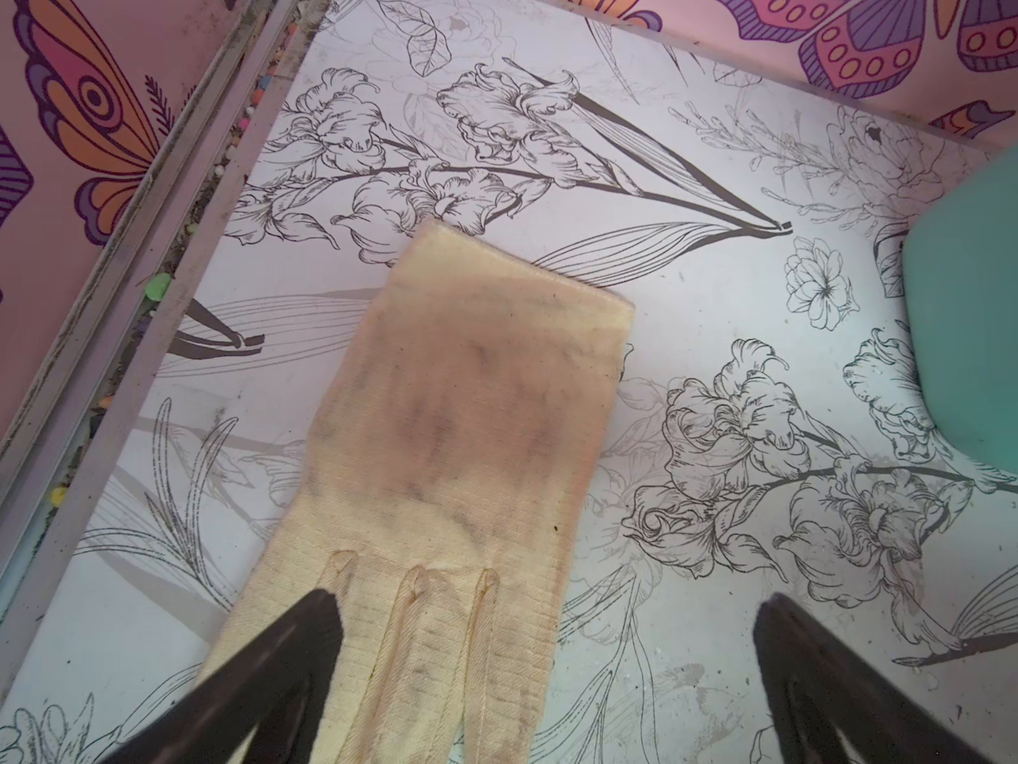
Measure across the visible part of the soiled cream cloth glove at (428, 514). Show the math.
Actual size ≈ 12.8 cm
Edge pixels: (304, 464), (568, 572)
Apparent size = √((568 - 304)² + (572 - 464)²) = 285 px
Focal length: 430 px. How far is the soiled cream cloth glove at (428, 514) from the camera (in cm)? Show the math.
Distance = focal length × actual size / apparent size = 430 × 12.8 / 285 = 19.3 cm
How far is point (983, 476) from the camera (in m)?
0.269
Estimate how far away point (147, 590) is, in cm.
17.8
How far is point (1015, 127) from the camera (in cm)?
38.1
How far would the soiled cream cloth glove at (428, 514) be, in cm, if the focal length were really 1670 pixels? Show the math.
Distance = focal length × actual size / apparent size = 1670 × 12.8 / 285 = 75.0 cm
